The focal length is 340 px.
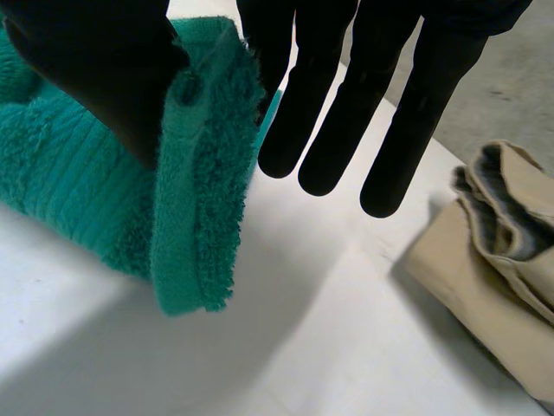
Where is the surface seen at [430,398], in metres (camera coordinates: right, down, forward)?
(0.100, 0.123, 0.216)

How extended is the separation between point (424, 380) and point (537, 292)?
0.089 m

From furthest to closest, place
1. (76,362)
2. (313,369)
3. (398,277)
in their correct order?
(398,277), (313,369), (76,362)

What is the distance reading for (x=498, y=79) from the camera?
516 mm

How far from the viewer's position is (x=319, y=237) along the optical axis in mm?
256

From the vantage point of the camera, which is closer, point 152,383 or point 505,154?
point 152,383

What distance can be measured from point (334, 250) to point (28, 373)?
0.623ft

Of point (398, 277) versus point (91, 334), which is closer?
point (91, 334)

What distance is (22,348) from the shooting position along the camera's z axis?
0.142 metres

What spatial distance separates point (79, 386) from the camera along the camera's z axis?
14.4 centimetres

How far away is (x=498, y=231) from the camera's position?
9.21 inches

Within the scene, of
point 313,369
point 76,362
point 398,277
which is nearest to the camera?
point 76,362

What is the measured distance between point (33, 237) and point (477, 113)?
607mm

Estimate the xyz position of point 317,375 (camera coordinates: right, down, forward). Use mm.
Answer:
(25, 97, 192)

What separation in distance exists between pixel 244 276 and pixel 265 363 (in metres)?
0.050

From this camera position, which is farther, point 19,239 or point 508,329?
point 508,329

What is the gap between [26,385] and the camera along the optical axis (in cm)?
13.7

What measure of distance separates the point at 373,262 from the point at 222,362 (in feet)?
0.471

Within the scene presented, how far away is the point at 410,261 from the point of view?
23.2 centimetres

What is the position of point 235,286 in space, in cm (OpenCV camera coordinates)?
(-2.2, 4.8, 20.2)

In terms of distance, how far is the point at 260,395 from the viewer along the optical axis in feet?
0.570

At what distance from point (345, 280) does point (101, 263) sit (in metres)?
0.157

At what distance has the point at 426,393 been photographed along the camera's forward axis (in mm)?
217
